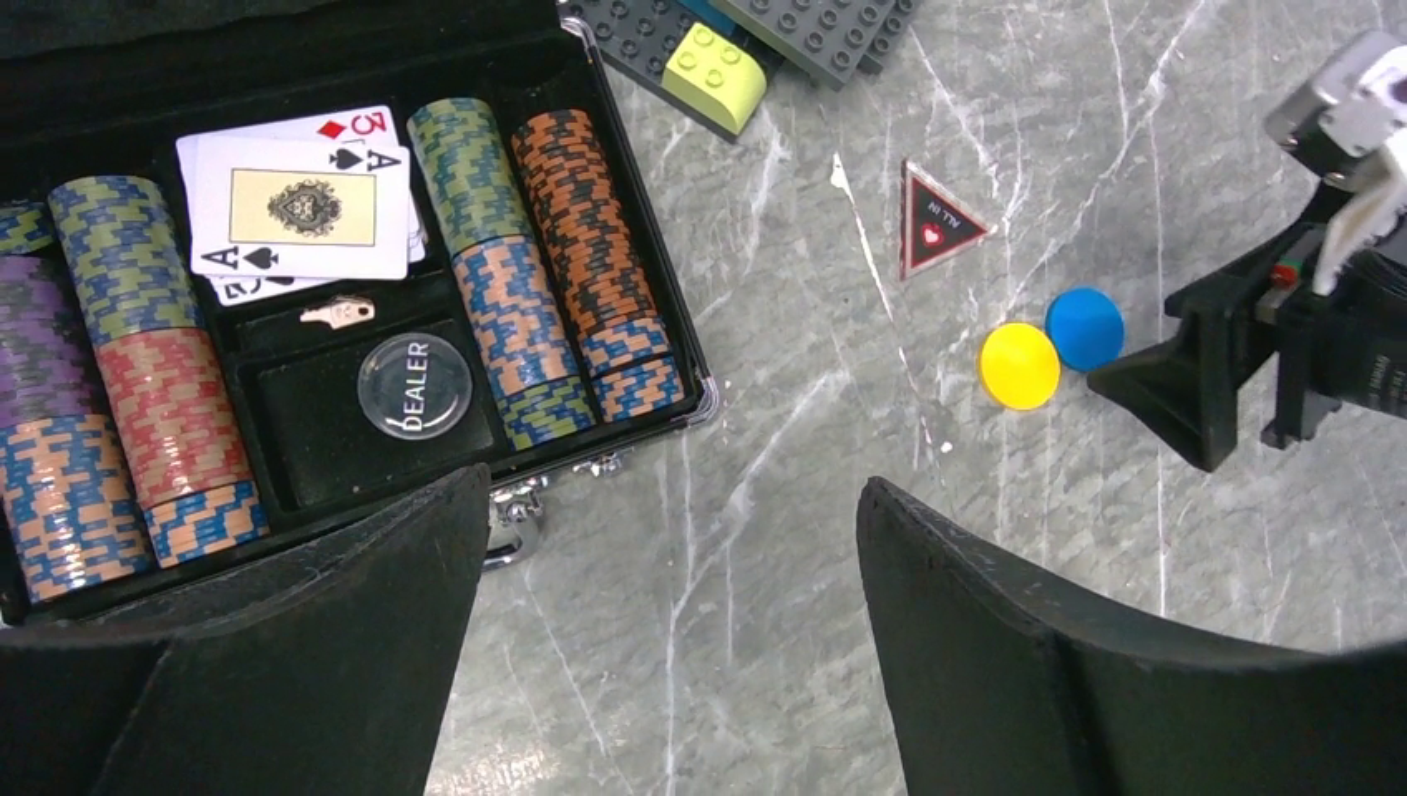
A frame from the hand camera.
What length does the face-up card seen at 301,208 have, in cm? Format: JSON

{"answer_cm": 8.8}

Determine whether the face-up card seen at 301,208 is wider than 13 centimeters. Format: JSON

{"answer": false}

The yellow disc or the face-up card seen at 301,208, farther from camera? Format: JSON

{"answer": "yellow disc"}

